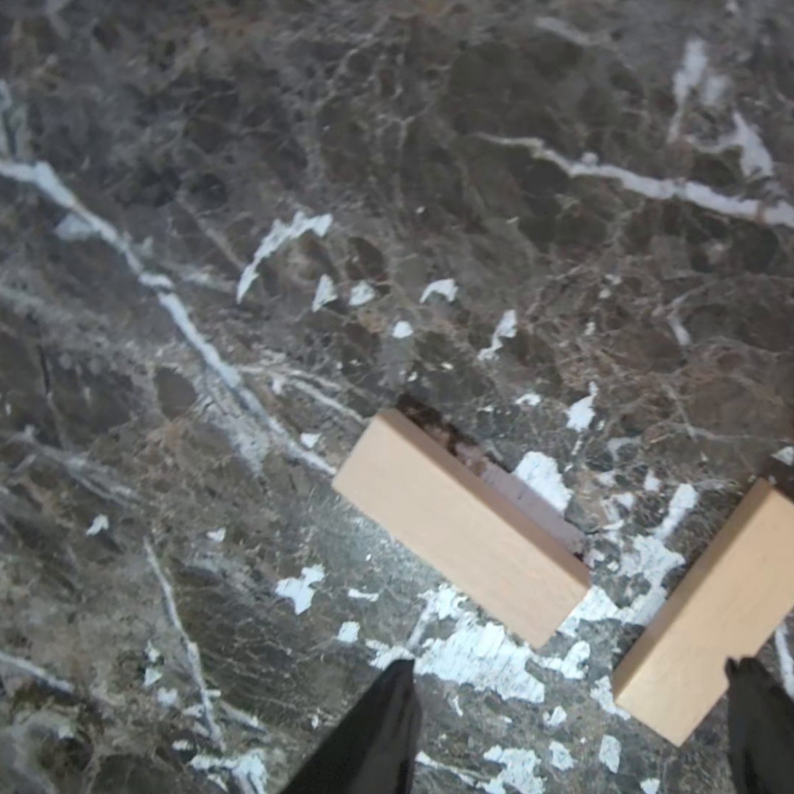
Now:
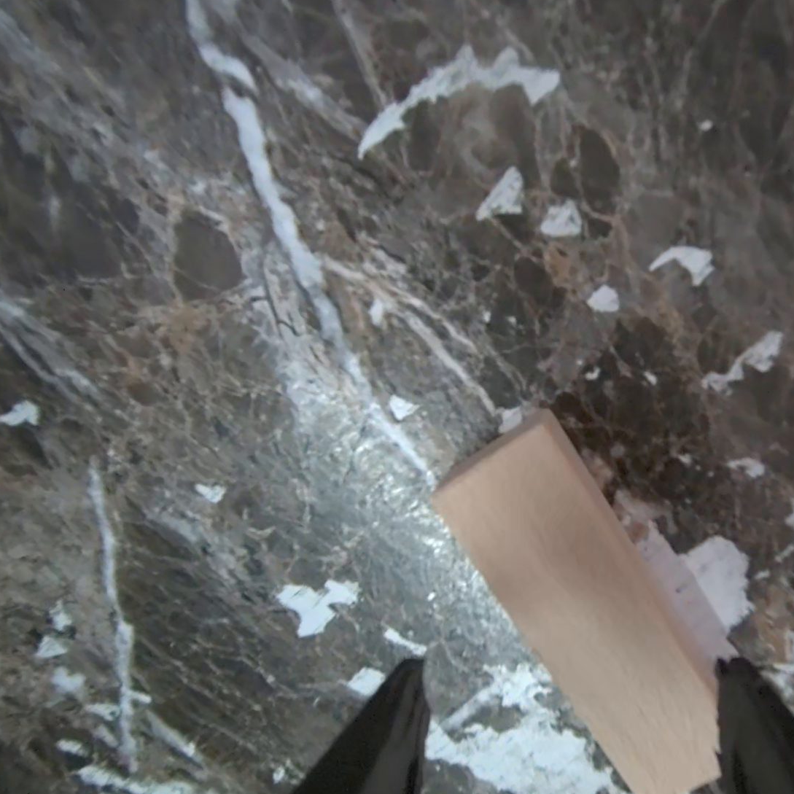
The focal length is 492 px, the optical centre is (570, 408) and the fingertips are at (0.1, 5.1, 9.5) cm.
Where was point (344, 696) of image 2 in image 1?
[338, 648]
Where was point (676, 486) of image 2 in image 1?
[490, 428]
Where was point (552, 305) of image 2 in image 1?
[374, 345]
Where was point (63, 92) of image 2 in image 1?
[77, 328]
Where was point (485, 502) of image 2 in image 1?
[365, 478]
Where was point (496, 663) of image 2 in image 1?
[425, 590]
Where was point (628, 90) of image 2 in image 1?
[370, 208]
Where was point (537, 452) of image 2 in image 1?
[381, 433]
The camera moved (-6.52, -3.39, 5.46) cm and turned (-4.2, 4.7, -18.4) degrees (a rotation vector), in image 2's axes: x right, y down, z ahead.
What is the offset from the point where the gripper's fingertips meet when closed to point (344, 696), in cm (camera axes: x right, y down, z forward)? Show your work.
Match in image 1: (338, 648)
Lens distortion: small
With the camera's turn undone = (338, 648) rotated by (4.2, -4.7, 18.4) degrees = (233, 523)
Parallax in y = 523 − 696 = -173 px
Pixels from centre = 523 − 408 = 115 px
Depth = (focal length × move down − pixels from centre × move ahead) / parallax = (492 × (-3.39) − 115 × 5.46) / (-173) = (-1667.88 − 627.9) / (-173) = -2295.78 / (-173) = 13.3 cm
Right of the camera ≈ -6.1 cm
Down from the camera ≈ 7.3 cm
Offset = (right, down, depth) − fingertips = (-6.1, 7.3, 13.3) − (0.1, 5.1, 9.5) = (-6.2, 2.2, 3.8) cm
Between the fingers? no
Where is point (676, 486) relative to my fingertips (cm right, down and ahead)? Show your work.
Match in image 1: (490, 428)
Lens distortion: small
With the camera's turn undone = (490, 428) rotated by (4.2, -4.7, 18.4) degrees = (452, 359)
Parallax in x = 452 − 676 = -224 px
Pixels from centre = 452 − 570 = -118 px
Depth = (focal length × move right − pixels from centre × move ahead) / parallax = (492 × (-6.52) − (-118) × 5.46) / (-224) = (-3207.84 − (-644.28)) / (-224) = -2563.56 / (-224) = 11.4 cm
Right of the camera = (x − centre x) × depth / focal length = (676 − 570) × 11.4 / 492 = 2.5 cm
Down from the camera = (y − centre y) × depth / focal length = (486 − 408) × 11.4 / 492 = 1.8 cm
Offset = (right, down, depth) − fingertips = (2.5, 1.8, 11.4) − (0.1, 5.1, 9.5) = (2.4, -3.3, 1.9) cm
Between the fingers? no
